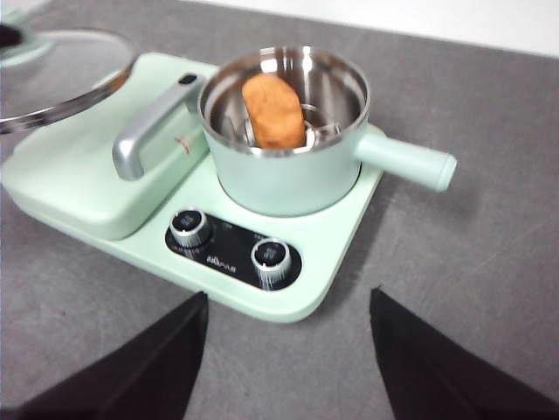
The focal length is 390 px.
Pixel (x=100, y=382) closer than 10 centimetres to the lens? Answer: Yes
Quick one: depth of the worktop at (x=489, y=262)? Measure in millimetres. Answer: 394 millimetres
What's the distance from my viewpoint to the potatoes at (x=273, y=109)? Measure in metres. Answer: 0.353 metres
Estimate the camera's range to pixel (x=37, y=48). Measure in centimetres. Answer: 38.4 centimetres
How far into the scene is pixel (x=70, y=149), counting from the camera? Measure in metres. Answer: 0.411 metres
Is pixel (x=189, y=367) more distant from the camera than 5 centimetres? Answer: Yes
